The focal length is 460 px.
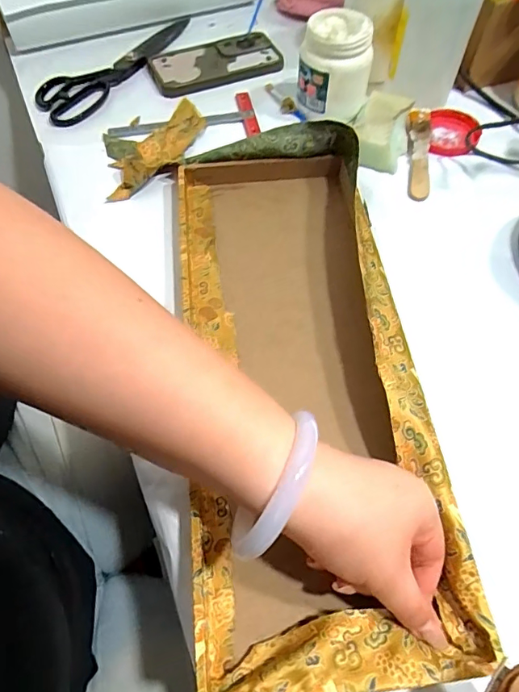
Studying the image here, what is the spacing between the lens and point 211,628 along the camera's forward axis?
0.285 m

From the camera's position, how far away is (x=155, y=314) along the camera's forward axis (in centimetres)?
25.0

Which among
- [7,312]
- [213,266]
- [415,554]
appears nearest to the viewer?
[7,312]

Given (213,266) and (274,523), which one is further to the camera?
(213,266)

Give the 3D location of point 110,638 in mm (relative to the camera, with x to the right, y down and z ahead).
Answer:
(-135, 265, 421)

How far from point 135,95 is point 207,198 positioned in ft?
0.671

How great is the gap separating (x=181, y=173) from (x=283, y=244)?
126 mm

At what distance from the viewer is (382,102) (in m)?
0.498

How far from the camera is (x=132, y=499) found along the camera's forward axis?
46.6 centimetres

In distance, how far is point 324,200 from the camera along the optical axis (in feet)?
1.556

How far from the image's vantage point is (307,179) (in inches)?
19.03

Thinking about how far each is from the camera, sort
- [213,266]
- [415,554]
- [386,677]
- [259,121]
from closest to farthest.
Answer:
1. [386,677]
2. [415,554]
3. [213,266]
4. [259,121]

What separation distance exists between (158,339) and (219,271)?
0.659 feet

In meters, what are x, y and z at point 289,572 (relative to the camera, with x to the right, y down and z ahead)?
(0.019, 0.146, 0.298)

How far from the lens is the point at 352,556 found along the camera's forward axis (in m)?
0.239

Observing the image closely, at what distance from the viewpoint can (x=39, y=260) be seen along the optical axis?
0.231 metres

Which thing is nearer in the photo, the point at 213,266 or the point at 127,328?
the point at 127,328

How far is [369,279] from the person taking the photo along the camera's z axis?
37.1 centimetres

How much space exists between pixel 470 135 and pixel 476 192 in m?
0.061

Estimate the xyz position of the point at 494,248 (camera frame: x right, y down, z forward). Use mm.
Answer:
(230, -95, 454)

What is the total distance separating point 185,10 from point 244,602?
2.373ft

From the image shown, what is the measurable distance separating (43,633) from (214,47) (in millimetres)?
651

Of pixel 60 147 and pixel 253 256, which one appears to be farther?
pixel 60 147
